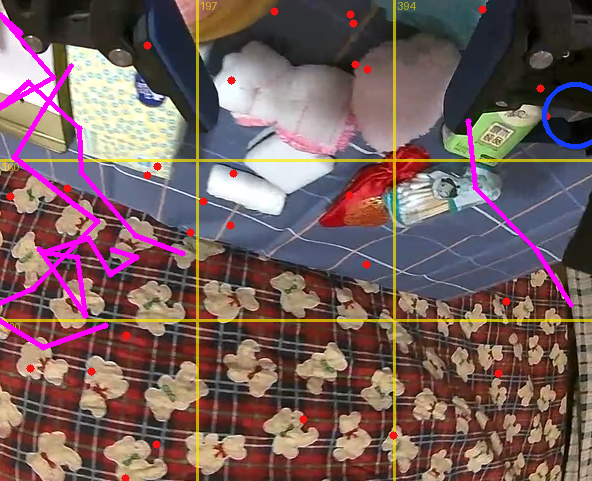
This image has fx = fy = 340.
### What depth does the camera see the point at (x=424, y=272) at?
~50 centimetres

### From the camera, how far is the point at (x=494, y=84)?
~7 centimetres

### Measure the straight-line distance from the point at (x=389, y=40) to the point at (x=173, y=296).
~39 centimetres

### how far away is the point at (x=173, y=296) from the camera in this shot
~43 centimetres

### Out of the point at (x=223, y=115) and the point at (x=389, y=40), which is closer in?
the point at (x=389, y=40)

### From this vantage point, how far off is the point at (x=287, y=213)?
~40 centimetres

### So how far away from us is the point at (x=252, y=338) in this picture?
~45 centimetres

